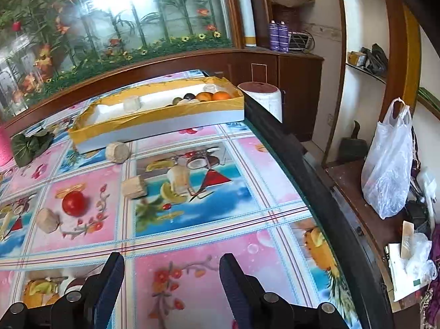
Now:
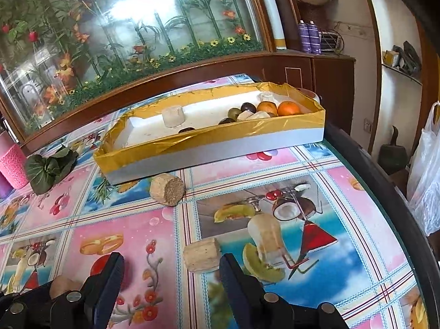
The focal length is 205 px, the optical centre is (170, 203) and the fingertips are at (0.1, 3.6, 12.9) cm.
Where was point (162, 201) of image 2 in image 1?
[113, 159]
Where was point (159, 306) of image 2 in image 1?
[104, 221]
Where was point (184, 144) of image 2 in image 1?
[132, 122]
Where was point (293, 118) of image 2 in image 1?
[216, 102]
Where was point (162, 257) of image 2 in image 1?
[109, 193]
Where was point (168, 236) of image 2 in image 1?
[115, 181]
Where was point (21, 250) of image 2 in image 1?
[8, 207]
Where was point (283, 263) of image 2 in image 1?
[187, 193]
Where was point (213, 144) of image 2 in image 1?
[154, 122]
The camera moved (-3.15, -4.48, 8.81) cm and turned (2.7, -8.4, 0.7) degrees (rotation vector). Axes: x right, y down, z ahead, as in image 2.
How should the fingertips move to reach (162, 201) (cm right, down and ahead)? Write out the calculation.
Same point in image 1: (113, 159)
Lens distortion: too large to triangulate
Depth by eye ≈ 19.3 cm
Right of the camera = (x - centre x) × depth / focal length = (162 - 170) × 19.3 / 205 = -0.8 cm
Down from the camera = (y - centre y) × depth / focal length = (201 - 203) × 19.3 / 205 = -0.2 cm
From the fingertips = (right, down, depth) - fingertips = (-0.8, -0.2, 19.3) - (0.1, 3.6, 12.9) = (-0.9, -3.8, 6.4) cm
Between the fingers? no
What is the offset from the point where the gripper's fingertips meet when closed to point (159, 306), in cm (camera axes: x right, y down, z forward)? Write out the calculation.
Same point in image 1: (104, 221)
Lens distortion: too large to triangulate
Depth by eye ≈ 13.6 cm
Right of the camera ≈ -0.8 cm
Down from the camera ≈ 7.5 cm
From the fingertips = (right, down, depth) - fingertips = (-0.8, 7.5, 13.6) - (0.1, 3.6, 12.9) = (-0.9, 3.9, 0.7) cm
Between the fingers? no
